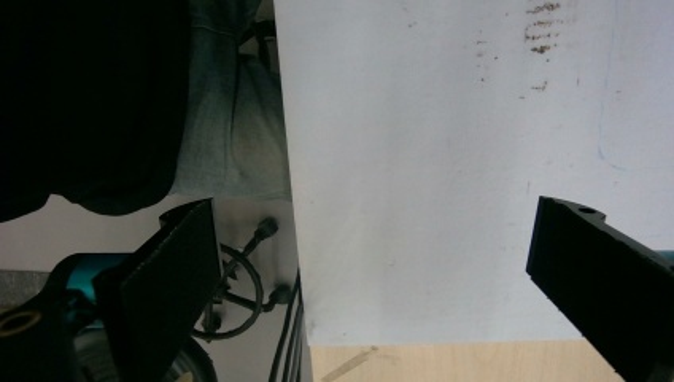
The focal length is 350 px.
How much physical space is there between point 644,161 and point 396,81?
9.94 inches

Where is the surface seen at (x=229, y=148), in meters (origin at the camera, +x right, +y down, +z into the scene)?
(-0.134, -0.052, 0.433)

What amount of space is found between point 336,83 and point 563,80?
20.9cm

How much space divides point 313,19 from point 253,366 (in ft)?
3.998

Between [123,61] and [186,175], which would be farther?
[186,175]

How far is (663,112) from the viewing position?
0.319m

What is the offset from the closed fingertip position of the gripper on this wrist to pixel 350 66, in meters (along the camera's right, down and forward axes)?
(0.004, -0.121, 0.206)

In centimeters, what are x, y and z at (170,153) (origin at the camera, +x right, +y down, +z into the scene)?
(-19.5, -4.3, 40.6)

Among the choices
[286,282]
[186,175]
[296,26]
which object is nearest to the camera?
[296,26]

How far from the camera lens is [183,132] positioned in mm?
418

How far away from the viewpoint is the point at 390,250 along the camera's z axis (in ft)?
1.196

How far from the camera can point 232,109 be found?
17.02 inches

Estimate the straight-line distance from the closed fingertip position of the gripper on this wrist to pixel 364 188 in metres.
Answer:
0.236

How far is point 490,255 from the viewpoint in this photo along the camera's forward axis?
0.362 metres

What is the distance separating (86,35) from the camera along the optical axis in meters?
0.288

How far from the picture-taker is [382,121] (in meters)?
0.330

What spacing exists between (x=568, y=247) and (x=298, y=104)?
27.9 cm

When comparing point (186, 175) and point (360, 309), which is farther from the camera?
point (186, 175)

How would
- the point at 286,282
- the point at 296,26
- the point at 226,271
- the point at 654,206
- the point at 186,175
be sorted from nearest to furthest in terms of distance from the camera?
the point at 296,26 → the point at 654,206 → the point at 186,175 → the point at 226,271 → the point at 286,282

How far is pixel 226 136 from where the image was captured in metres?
0.430

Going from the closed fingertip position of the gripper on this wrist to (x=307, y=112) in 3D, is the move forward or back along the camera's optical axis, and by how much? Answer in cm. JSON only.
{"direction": "forward", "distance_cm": 21.8}

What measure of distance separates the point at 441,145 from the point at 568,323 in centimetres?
25.3

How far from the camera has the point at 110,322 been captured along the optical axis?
0.199 feet

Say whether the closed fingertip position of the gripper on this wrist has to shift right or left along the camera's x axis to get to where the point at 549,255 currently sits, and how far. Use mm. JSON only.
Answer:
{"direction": "right", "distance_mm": 48}

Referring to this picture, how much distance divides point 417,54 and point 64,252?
1.315m

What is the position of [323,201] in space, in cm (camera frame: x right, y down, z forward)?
(-1.3, 1.1, 35.3)

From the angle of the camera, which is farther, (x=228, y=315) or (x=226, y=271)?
(x=228, y=315)
